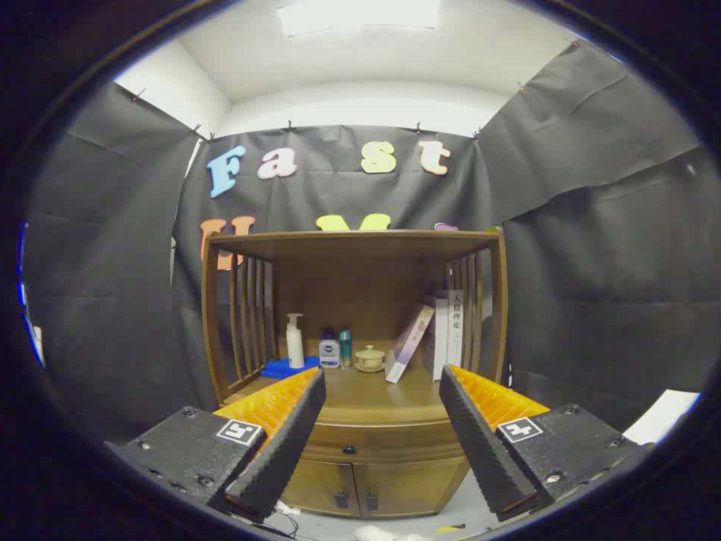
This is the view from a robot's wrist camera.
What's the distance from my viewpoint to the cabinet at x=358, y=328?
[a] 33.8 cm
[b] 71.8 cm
[b]
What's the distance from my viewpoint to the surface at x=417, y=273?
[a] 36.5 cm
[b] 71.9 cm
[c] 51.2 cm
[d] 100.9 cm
[b]
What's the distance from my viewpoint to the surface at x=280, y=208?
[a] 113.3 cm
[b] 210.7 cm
[a]
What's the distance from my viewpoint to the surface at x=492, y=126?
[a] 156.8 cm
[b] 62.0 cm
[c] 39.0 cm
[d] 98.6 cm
[d]
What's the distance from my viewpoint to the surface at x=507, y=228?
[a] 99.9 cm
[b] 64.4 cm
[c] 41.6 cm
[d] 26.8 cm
[a]
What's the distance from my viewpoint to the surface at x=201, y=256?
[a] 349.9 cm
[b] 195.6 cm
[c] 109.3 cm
[c]
